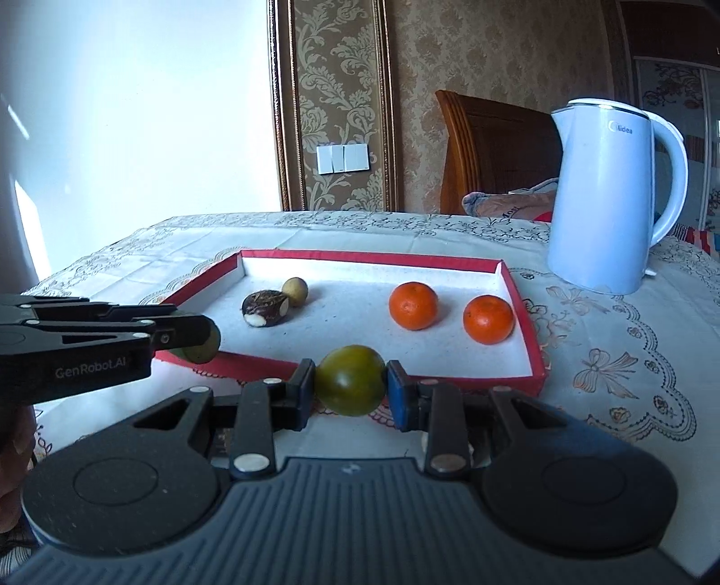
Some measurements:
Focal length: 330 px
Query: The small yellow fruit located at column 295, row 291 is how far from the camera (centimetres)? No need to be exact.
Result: Approx. 33 cm
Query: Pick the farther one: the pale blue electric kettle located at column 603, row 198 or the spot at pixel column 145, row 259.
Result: The spot at pixel column 145, row 259
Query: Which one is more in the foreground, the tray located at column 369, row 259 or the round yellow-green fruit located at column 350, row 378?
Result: The round yellow-green fruit
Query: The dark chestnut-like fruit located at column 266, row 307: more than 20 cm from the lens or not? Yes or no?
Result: Yes
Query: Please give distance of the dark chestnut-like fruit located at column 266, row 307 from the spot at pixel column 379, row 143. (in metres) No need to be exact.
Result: Approx. 0.92 m
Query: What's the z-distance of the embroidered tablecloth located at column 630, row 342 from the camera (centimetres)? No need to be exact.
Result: Approx. 23 cm
